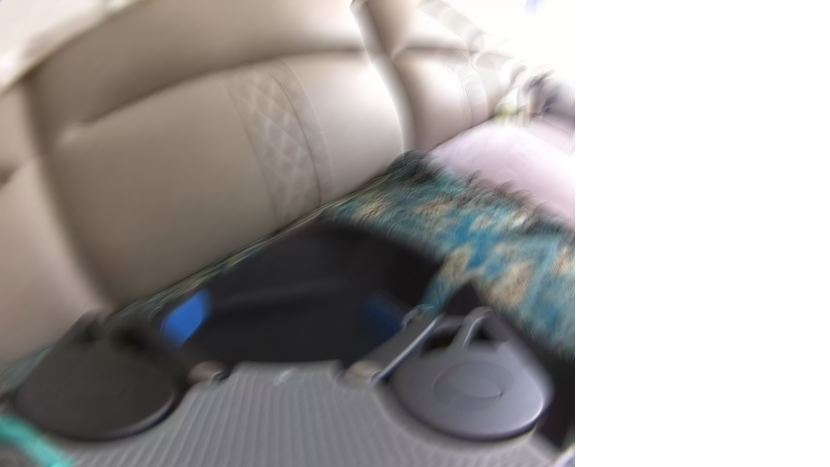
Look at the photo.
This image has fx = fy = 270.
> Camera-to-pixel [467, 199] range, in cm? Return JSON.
{"answer_cm": 35.3}
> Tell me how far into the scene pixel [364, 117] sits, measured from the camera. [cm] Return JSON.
{"answer_cm": 42.0}
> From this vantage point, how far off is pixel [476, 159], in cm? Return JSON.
{"answer_cm": 48.5}
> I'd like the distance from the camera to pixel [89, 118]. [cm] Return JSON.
{"answer_cm": 26.6}
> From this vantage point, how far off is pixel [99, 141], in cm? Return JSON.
{"answer_cm": 26.6}
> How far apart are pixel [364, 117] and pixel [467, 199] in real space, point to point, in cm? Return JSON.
{"answer_cm": 21.9}
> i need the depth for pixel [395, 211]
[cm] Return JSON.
{"answer_cm": 35.7}
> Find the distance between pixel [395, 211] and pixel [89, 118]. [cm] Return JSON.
{"answer_cm": 44.3}
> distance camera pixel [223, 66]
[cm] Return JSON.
{"answer_cm": 32.2}
